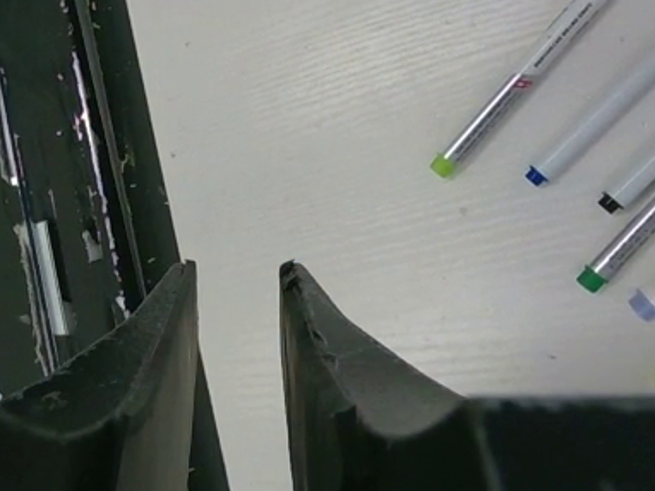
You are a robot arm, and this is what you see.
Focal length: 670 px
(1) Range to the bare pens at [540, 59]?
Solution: 27.6 centimetres
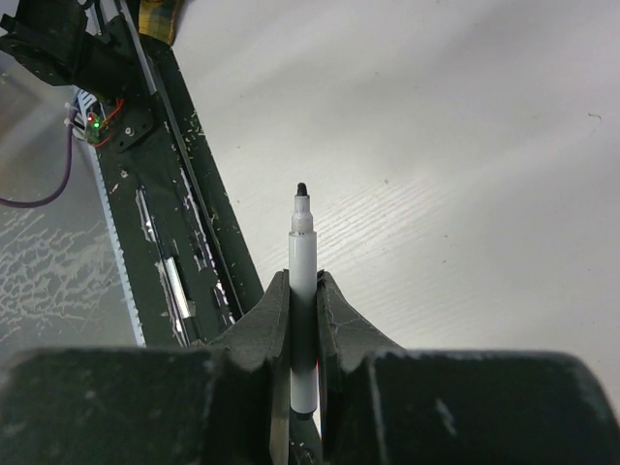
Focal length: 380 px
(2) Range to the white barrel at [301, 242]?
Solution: 12.8 centimetres
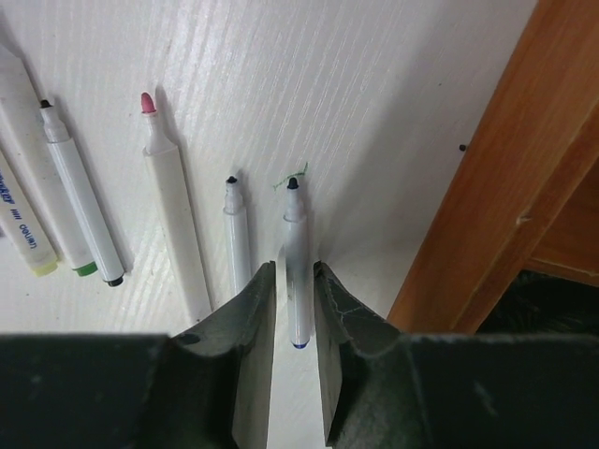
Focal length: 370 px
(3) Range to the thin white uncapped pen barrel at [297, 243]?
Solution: 14.5 centimetres
